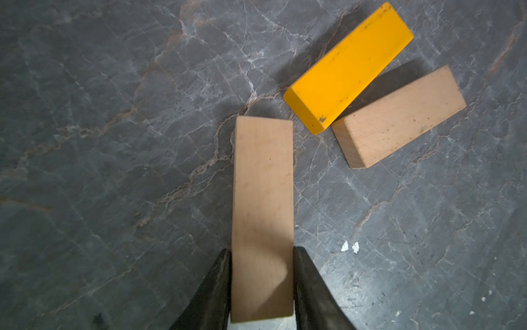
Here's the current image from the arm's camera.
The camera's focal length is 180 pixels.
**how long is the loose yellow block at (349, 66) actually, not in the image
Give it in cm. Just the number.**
8.8

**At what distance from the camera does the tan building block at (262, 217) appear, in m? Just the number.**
0.084

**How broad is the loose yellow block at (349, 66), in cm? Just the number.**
2.8

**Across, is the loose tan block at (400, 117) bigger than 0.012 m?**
yes

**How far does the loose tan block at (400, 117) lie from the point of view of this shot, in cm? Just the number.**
10.7

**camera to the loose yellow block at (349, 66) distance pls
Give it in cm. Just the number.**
10.3

